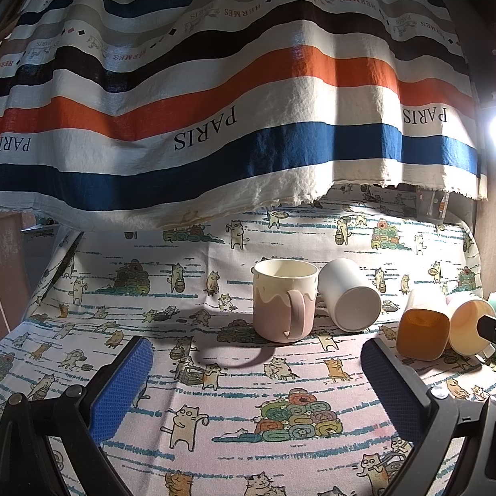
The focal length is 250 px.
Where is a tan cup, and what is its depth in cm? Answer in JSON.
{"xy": [284, 283], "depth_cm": 27.4}
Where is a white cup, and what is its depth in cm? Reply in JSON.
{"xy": [353, 303], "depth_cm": 30.9}
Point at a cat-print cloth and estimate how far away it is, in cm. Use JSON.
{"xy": [237, 425], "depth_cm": 17.9}
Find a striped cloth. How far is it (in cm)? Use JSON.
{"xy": [143, 113], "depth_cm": 34.2}
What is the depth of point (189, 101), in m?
0.344
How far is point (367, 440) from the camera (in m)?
0.153
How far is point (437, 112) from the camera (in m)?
0.327
